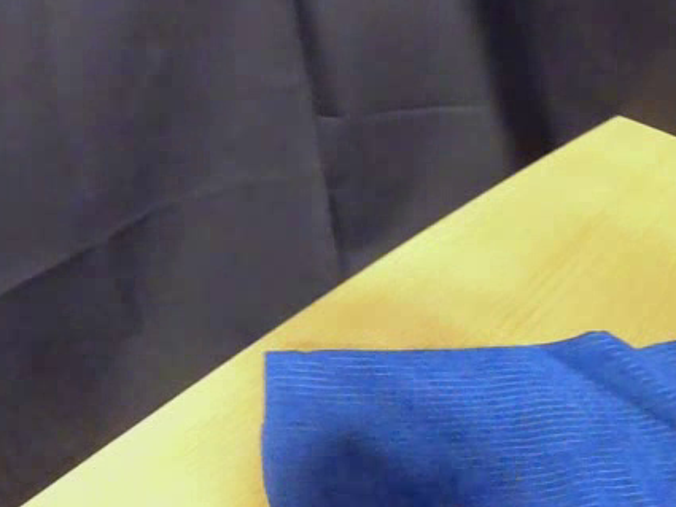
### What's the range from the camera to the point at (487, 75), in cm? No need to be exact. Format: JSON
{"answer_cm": 56}

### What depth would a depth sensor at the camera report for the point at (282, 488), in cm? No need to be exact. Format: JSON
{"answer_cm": 15}

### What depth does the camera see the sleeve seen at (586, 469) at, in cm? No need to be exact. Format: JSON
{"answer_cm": 15}

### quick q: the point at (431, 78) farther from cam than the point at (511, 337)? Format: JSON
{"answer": true}

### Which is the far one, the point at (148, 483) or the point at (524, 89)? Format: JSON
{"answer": "point at (524, 89)"}

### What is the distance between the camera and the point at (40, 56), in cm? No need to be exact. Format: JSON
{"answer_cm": 40}

